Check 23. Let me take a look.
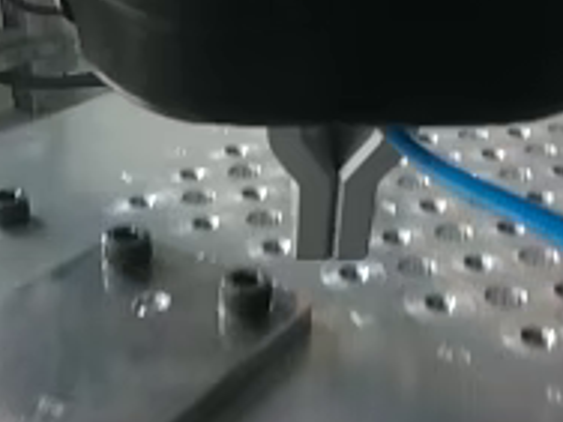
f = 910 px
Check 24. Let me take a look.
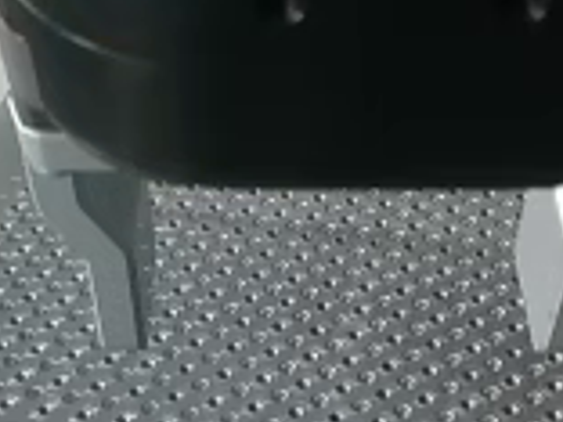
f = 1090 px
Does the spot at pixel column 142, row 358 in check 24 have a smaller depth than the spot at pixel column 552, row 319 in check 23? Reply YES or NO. NO
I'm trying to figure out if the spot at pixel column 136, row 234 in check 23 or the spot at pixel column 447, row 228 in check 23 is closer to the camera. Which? the spot at pixel column 136, row 234 in check 23
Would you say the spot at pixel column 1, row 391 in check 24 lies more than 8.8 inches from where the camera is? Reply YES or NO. YES
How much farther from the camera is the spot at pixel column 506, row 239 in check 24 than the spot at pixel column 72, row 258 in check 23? 17.2 inches
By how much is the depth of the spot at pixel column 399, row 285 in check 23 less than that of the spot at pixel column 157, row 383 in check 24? 13.6 inches
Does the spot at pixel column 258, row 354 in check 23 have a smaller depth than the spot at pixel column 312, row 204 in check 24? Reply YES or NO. YES
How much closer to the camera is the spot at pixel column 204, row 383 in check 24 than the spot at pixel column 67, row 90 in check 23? 62.5 inches
